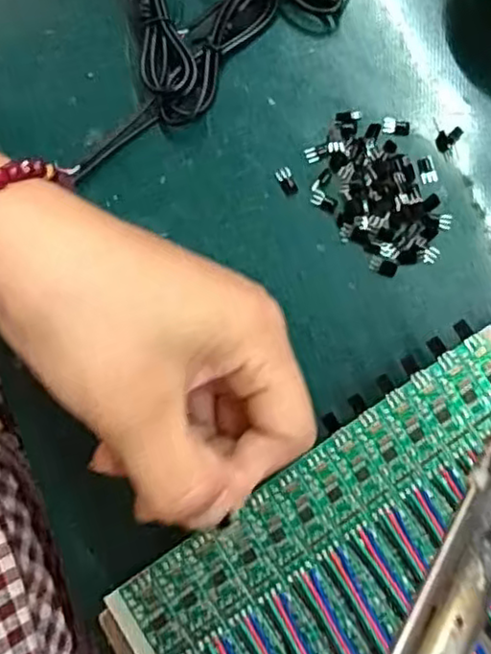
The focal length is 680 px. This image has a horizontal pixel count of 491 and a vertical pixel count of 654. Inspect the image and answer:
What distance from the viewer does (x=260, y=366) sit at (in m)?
0.21

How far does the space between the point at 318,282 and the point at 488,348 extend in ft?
0.26

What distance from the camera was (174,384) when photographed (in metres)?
0.20

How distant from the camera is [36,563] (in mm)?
342

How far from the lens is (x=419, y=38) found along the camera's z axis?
30.0 cm

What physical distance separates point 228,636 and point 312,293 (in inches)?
5.12

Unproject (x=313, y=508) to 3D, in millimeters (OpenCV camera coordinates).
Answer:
(25, 63, 251)

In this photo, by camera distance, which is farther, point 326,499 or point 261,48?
point 261,48

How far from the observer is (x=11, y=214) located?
0.20m

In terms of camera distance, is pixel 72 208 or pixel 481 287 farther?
pixel 481 287

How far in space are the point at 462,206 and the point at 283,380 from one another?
0.13 meters

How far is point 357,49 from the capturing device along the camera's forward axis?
30.3 centimetres

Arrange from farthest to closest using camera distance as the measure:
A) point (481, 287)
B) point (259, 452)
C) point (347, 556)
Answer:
point (481, 287)
point (347, 556)
point (259, 452)

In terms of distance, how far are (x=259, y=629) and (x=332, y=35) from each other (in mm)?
250

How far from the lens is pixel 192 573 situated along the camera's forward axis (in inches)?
9.98

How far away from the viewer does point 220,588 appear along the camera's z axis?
0.25 m

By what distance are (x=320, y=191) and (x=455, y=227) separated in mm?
62

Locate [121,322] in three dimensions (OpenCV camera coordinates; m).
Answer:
(-0.033, -0.002, 0.194)

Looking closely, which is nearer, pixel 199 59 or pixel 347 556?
pixel 347 556

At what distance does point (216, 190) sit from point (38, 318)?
0.13 m

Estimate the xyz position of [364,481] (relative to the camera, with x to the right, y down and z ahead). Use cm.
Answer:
(4.4, 5.5, 25.0)

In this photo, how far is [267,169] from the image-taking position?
0.986 feet

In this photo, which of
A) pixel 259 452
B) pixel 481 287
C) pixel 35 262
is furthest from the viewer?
pixel 481 287
